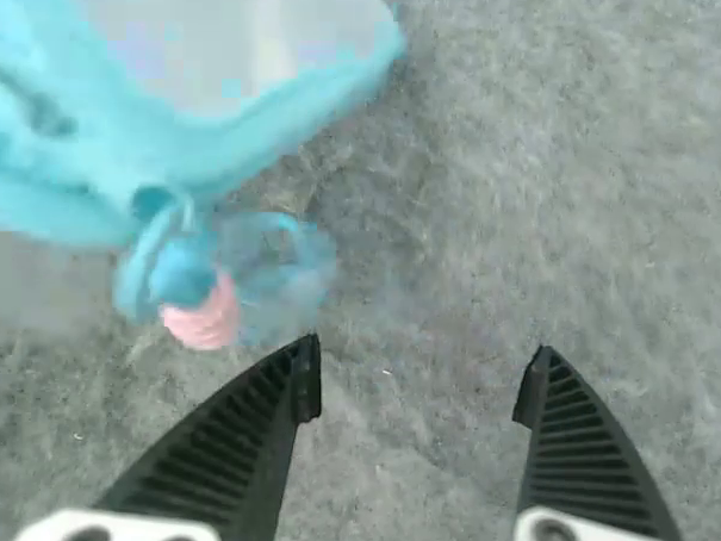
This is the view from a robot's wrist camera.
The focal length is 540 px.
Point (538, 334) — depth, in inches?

8.9

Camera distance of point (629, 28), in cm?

25.3

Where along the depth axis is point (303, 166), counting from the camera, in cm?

23.1

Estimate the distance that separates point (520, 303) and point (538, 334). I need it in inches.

0.6

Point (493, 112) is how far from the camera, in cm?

24.1

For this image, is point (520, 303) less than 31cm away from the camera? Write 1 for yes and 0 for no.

1

